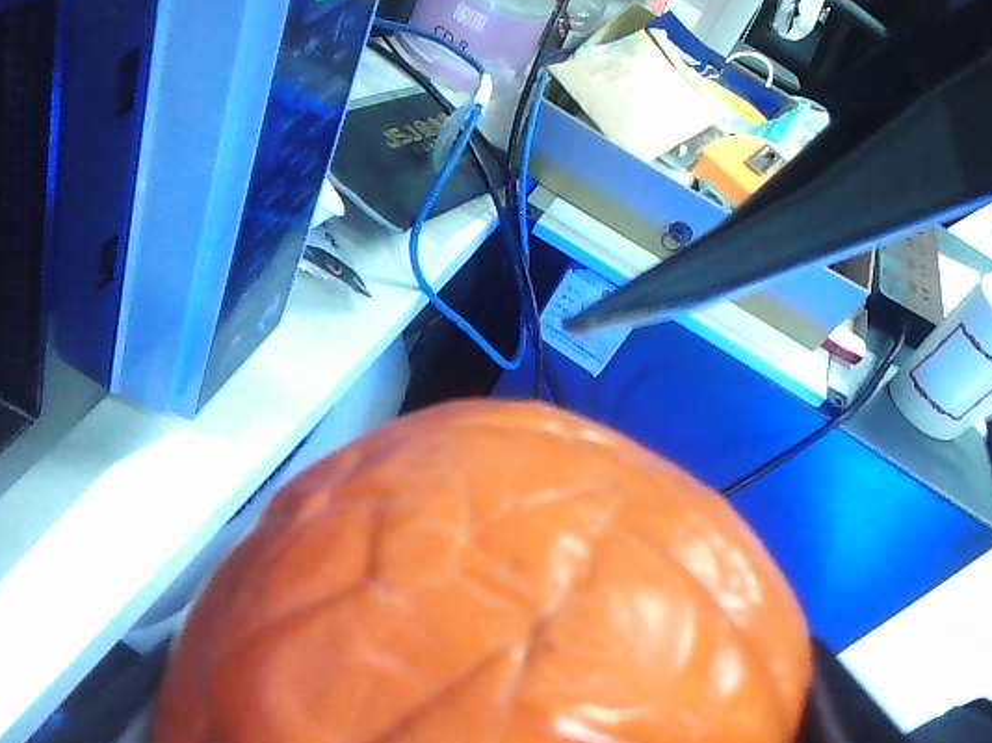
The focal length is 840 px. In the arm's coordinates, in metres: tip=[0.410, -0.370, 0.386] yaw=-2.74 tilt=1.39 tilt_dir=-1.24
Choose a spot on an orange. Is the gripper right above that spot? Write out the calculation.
Orange: pixel (506, 591)
Spot straight below the gripper: (492, 650)
Offset right in the image ≈ -0.005 m
Offset up in the image ≈ -0.005 m (measured parallel to the ground, though from here the point appears above the landing spot)
Image right, in the arm's axes = (cos(yaw), sin(yaw)) = (cos(-2.74), sin(-2.74)) = (-0.920, -0.391)
Image up, in the arm's axes = (-sin(yaw), cos(yaw)) = (0.391, -0.920)
Move = offset right * image right + offset up * image up = -0.005 * (-0.920, -0.391) + (-0.005) * (0.391, -0.920) = (0.003, 0.007) m
Target = tip + move = (0.410, -0.370) + (0.003, 0.007) = (0.413, -0.363) m
Distance to move = sqrt(0.003^2 + 0.007^2) = 0.008 m
Lined up (within 0.02 m)? 0.008 < 0.02, so yes
